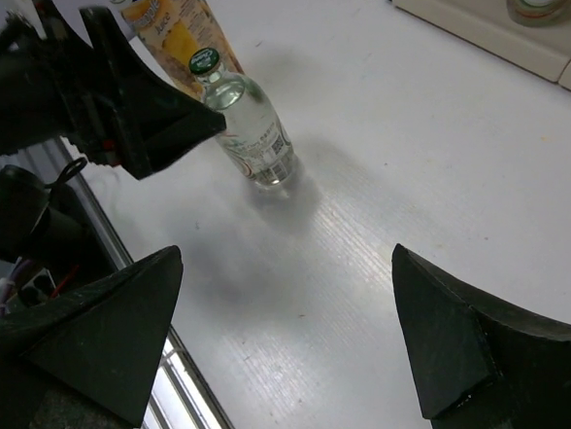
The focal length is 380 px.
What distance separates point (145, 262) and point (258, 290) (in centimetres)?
27.1

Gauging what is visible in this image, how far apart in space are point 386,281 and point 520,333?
295 millimetres

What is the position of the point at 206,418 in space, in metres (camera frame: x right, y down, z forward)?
(-0.072, 0.187, 0.353)

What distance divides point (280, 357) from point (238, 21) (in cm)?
48.8

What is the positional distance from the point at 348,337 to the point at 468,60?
334mm

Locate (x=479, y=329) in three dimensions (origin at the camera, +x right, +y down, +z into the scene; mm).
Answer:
(39, 23, 75)

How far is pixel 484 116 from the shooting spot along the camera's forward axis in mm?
390

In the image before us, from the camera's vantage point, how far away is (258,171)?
15.80 inches

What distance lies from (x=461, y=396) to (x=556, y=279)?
29.5cm

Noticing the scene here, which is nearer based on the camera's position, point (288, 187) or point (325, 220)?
point (325, 220)

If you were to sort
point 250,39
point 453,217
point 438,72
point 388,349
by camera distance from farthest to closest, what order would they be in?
1. point 250,39
2. point 438,72
3. point 453,217
4. point 388,349

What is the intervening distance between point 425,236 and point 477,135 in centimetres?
12.3

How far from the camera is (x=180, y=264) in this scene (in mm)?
153

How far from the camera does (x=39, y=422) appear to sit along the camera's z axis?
7.5cm

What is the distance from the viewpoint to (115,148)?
10.19 inches

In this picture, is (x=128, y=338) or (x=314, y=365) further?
(x=314, y=365)

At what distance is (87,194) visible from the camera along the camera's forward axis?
524mm

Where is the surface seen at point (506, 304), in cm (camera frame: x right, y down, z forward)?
(5.2, 2.1, 8.8)

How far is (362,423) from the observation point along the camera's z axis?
0.31 meters

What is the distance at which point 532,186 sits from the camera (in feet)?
1.13

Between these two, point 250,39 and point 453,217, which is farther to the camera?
point 250,39

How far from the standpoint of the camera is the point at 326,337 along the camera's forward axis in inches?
13.77

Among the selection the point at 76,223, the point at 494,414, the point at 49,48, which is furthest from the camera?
the point at 76,223
